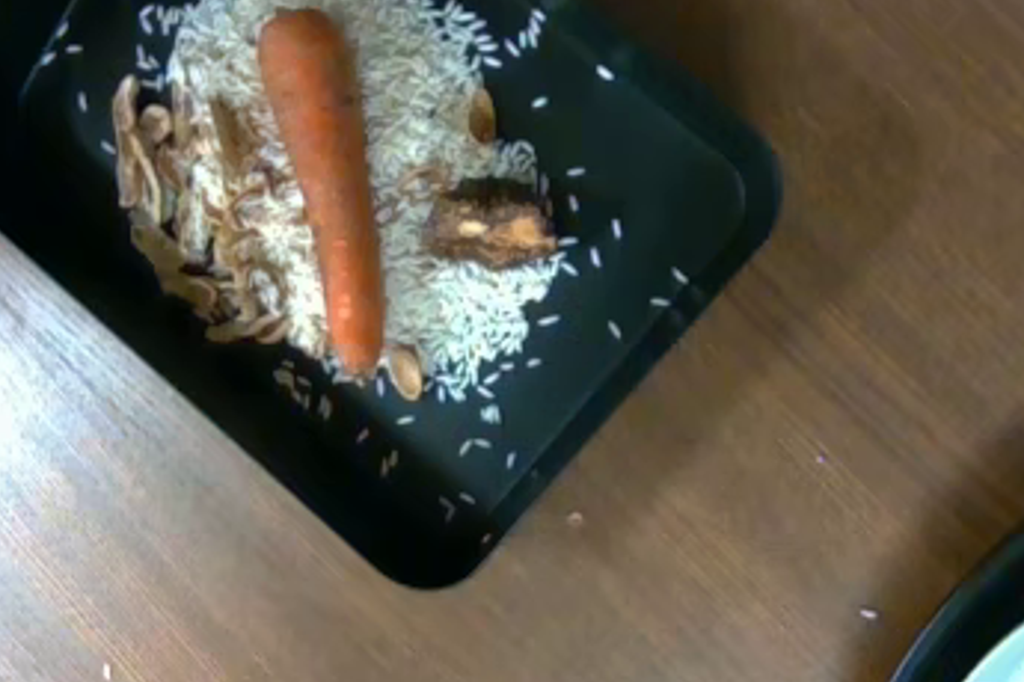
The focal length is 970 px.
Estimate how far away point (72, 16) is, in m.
0.369
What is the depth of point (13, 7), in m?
0.355
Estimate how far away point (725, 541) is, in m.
0.342
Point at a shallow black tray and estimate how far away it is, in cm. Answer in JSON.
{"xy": [43, 42], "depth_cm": 37.2}
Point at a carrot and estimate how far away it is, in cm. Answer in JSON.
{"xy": [304, 57], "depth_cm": 31.9}
